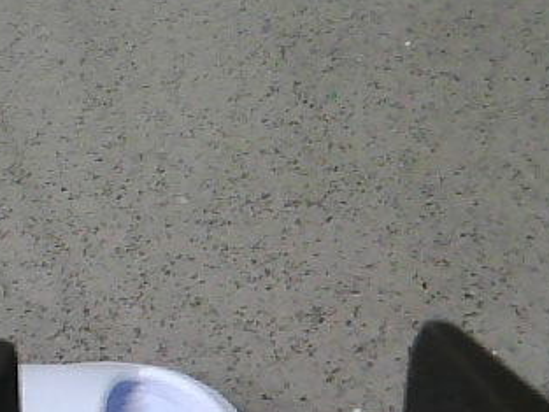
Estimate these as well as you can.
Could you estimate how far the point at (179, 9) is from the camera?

Its depth is about 0.517 m.

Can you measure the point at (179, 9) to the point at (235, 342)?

approx 0.254 m

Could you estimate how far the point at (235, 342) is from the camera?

Around 0.337 m.

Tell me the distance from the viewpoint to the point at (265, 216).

Estimated at 0.382 m.

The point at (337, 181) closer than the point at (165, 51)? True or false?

True.

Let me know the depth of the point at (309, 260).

Roughly 0.360 m from the viewpoint.

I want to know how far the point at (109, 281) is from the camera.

The point at (109, 281) sits about 0.369 m away.

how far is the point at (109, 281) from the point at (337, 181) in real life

I'd say 0.111 m.

